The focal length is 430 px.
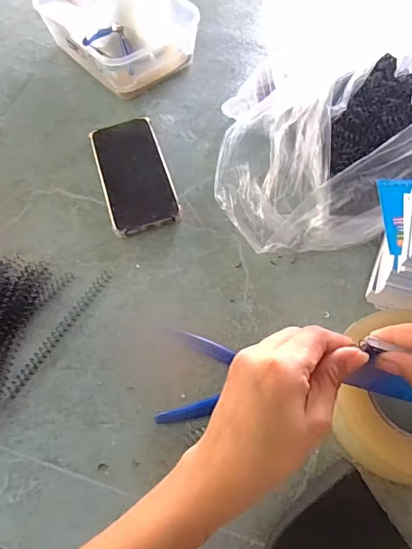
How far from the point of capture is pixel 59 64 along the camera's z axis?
2.188ft

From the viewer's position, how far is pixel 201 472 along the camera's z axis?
0.797 ft

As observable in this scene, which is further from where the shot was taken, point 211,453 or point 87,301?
point 87,301

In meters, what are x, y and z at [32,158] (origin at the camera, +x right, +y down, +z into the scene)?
(-0.230, -0.154, 0.560)

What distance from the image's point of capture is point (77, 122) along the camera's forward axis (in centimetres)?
59.3

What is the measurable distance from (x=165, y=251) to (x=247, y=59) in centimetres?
35.1

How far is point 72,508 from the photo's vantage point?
0.364 m

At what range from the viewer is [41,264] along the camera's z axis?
47.1 cm

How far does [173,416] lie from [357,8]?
2.243ft

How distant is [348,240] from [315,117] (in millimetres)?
146

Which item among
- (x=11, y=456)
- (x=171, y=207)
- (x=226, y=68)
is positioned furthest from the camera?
(x=226, y=68)

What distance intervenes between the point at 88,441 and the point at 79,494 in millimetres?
41

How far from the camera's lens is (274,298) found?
0.440 meters

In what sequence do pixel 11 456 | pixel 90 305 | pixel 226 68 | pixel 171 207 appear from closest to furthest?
pixel 11 456 < pixel 90 305 < pixel 171 207 < pixel 226 68

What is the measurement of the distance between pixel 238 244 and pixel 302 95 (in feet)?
0.617

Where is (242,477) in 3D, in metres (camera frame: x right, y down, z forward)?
(0.019, 0.107, 0.232)

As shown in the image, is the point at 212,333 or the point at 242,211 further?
the point at 242,211

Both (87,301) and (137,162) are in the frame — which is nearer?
(87,301)

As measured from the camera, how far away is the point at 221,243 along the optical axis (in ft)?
1.568

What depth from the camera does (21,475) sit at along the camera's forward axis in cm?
37.9

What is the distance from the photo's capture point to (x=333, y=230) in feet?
1.459

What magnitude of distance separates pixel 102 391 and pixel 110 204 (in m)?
0.215

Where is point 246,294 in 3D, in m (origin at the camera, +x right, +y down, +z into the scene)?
(0.041, 0.020, 0.444)
